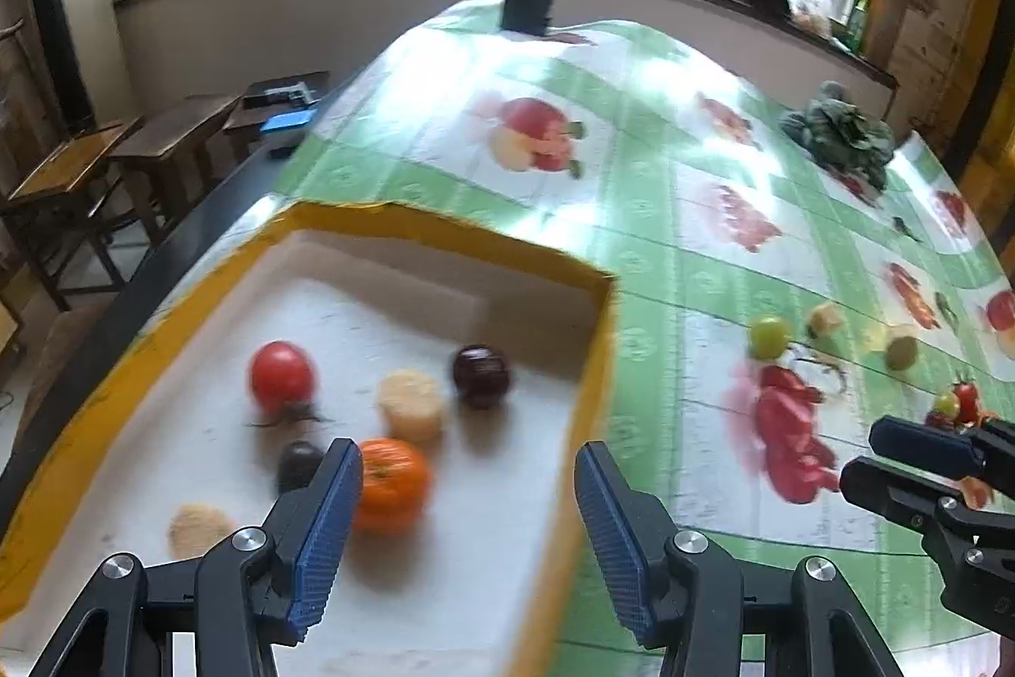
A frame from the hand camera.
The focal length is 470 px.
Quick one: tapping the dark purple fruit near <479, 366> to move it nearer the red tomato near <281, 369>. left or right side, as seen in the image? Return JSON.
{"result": "right"}
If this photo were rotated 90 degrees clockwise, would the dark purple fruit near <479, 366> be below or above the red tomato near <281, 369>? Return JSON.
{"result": "below"}
